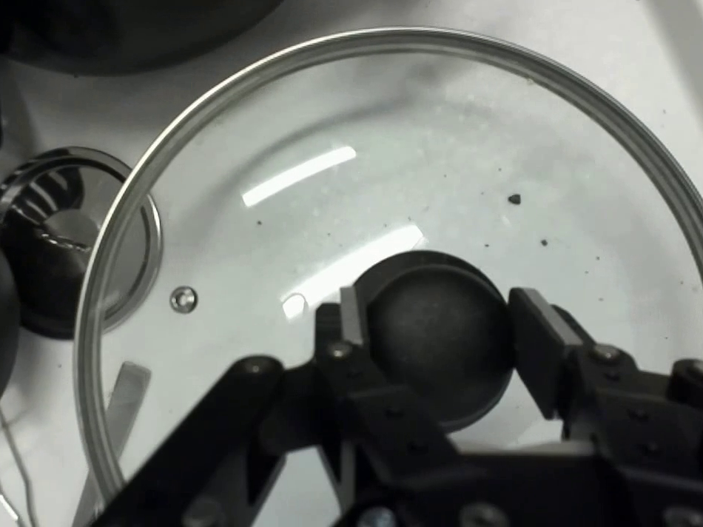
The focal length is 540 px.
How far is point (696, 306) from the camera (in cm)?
26.1
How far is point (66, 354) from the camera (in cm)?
29.5
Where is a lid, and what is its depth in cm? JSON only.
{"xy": [395, 141], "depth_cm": 28.1}
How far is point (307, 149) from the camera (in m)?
0.286
